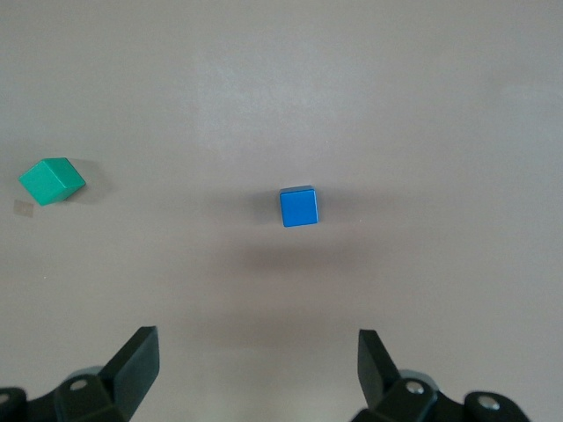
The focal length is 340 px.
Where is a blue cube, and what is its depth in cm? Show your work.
Location: (300, 207)
Opposite edges: (296, 187), (301, 225)
Apparent size = √((301 - 296)² + (225 - 187)²) = 38 px
Physical size ≈ 5.4 cm
Depth = focal length × physical size / apparent size = 340 × 5.4 / 38 = 48.3 cm
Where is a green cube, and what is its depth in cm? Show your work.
Location: (52, 180)
Opposite edges: (33, 196), (73, 165)
Apparent size = √((73 - 33)² + (196 - 165)²) = 51 px
Physical size ≈ 7.0 cm
Depth = focal length × physical size / apparent size = 340 × 7.0 / 51 = 46.7 cm
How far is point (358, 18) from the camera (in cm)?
47.3
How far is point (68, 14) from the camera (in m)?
0.47
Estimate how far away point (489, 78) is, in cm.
49.0
